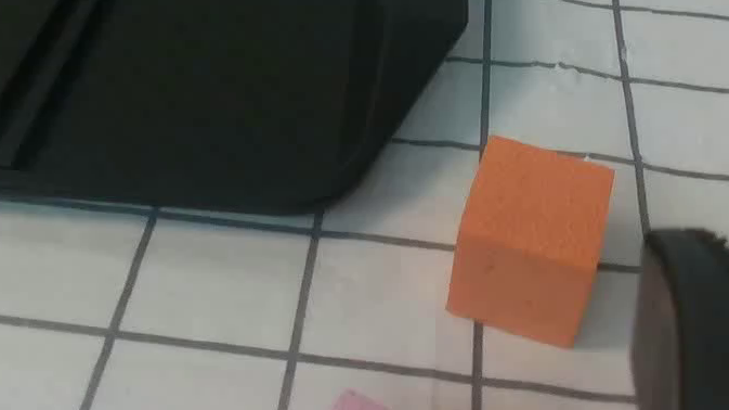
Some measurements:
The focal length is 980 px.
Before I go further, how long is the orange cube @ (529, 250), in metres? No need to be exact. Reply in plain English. Judging from the image, the orange cube @ (529, 250) is about 0.05 m long.
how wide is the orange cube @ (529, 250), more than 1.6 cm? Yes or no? Yes.
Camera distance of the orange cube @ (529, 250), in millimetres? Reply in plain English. Looking through the camera, the orange cube @ (529, 250) is about 232 mm away.
